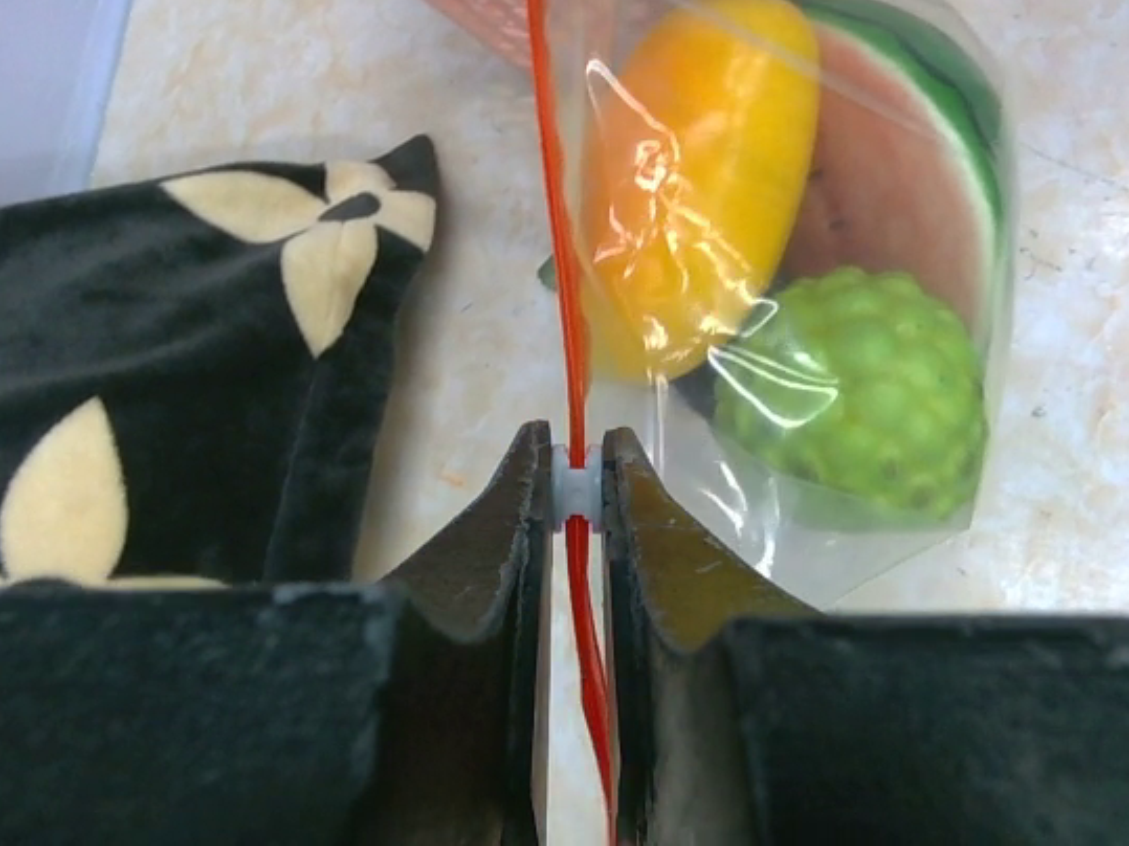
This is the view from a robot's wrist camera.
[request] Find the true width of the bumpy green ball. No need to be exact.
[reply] approx. 0.07 meters
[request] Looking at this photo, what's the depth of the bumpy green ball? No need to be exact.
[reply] approx. 0.22 meters
